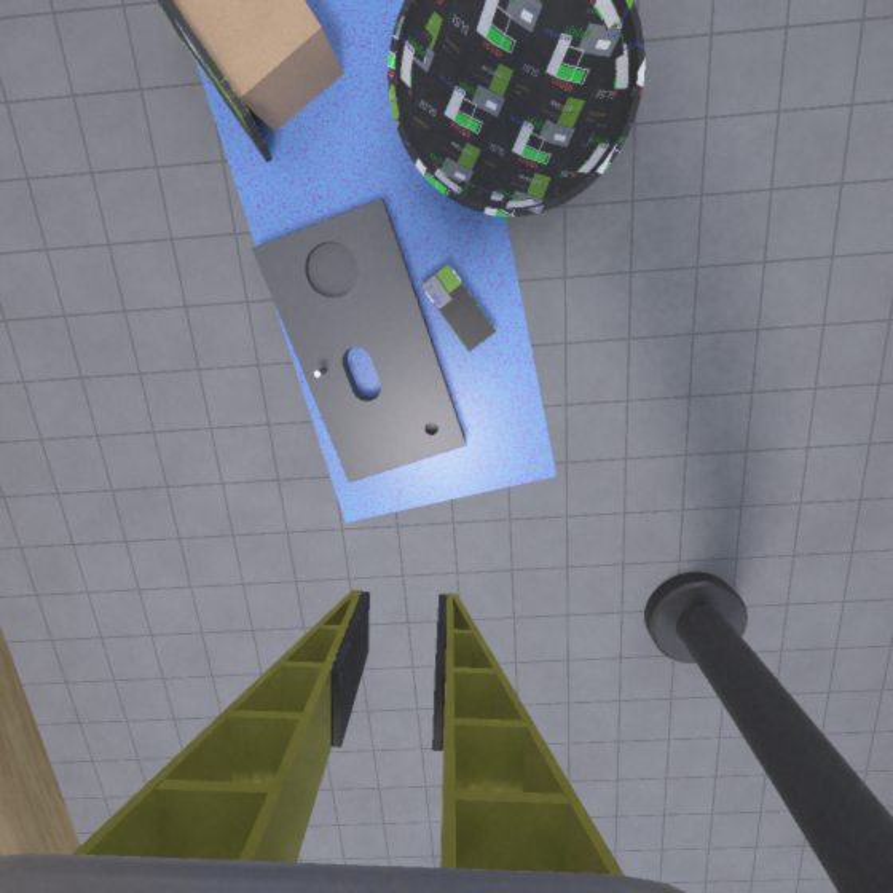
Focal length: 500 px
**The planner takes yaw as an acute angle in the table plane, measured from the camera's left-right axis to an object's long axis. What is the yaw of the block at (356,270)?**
71 degrees

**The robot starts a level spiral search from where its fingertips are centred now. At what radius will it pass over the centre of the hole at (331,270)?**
0.14 m

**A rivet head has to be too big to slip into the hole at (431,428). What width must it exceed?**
0.01 m

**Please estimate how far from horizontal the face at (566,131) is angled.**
34 degrees

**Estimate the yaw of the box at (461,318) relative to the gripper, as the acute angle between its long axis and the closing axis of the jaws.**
51 degrees

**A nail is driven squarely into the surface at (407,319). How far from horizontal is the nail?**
90 degrees

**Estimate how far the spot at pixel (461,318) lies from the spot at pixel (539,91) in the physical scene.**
0.17 m

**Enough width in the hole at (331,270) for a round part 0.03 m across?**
yes

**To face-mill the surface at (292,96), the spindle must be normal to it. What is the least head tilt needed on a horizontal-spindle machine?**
0 degrees

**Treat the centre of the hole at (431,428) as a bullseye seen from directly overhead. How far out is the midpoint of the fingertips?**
0.02 m

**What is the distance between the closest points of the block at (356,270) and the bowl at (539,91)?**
0.04 m

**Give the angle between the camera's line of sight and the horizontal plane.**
74 degrees

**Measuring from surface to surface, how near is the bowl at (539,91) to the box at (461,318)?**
0.04 m

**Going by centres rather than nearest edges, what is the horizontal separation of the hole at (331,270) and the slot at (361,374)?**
0.08 m

